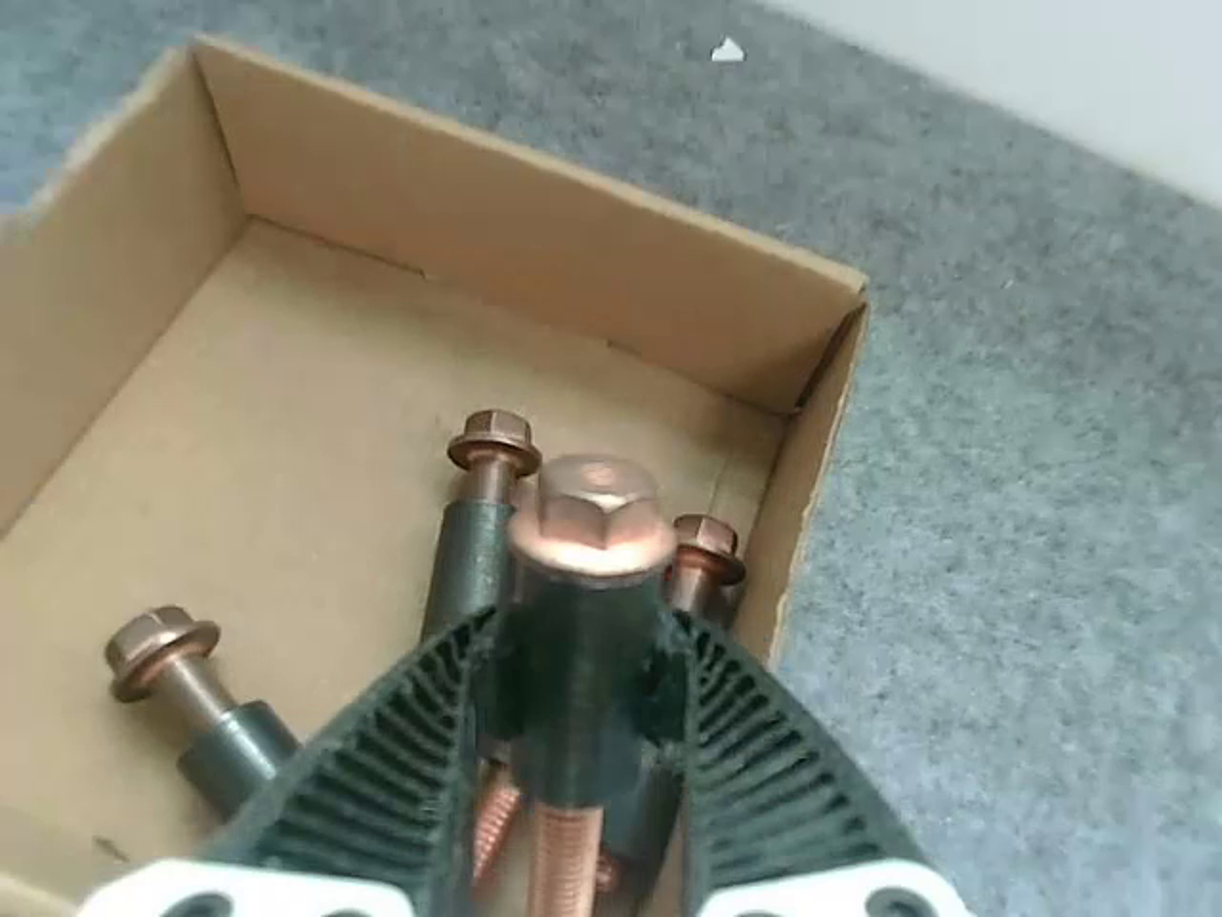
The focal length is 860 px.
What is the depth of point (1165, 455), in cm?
22.8
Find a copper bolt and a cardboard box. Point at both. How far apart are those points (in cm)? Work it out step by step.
Copper bolt: pixel (493, 449), depth ~ 18.6 cm
Cardboard box: pixel (270, 285), depth ~ 21.5 cm
Offset across the image ~ 7.3 cm
Depth offset = 21.5 - 18.6 = 2.9 cm
Distance = sqrt(offset across the image**2 + depth offset**2) = sqrt(7.3**2 + 2.9**2) = 7.9 cm
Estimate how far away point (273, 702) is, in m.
0.172
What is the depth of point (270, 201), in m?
0.215
